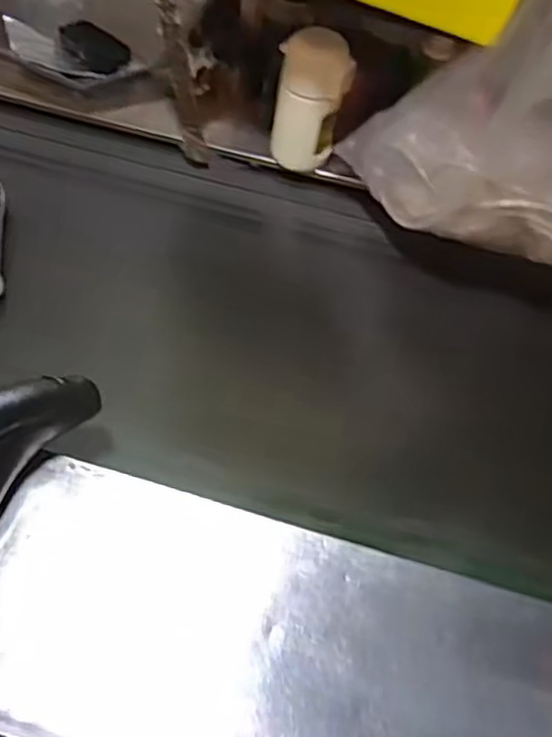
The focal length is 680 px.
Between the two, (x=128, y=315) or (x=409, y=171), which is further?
(x=128, y=315)

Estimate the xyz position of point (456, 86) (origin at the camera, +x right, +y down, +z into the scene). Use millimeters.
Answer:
(166, -261, 659)

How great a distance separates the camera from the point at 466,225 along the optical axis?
0.714 m

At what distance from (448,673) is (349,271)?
0.501 metres

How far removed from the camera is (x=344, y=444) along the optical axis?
34.48 inches

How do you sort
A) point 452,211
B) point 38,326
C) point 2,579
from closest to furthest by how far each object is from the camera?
point 2,579 < point 452,211 < point 38,326

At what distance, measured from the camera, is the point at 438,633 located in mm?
562

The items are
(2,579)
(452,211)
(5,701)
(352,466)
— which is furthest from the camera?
(352,466)

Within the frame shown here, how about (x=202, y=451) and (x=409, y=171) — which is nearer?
(x=409, y=171)

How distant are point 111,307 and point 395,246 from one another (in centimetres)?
36.6

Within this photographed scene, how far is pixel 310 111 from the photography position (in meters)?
0.803

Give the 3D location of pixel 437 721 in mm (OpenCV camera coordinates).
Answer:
(125, 276, 528)

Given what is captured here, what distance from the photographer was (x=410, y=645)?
0.555m

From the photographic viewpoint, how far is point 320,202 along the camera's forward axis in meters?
0.898

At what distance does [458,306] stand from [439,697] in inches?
18.11

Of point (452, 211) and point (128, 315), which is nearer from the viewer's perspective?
point (452, 211)

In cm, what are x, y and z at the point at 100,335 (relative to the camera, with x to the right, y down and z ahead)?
(-22.5, -4.2, 85.0)

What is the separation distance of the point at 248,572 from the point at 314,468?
12.44 inches

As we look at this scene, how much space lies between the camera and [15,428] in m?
0.517

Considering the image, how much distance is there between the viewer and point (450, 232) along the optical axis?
726 millimetres

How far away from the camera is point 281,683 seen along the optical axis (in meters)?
0.527

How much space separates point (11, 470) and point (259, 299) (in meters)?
0.439

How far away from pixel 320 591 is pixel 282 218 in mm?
506
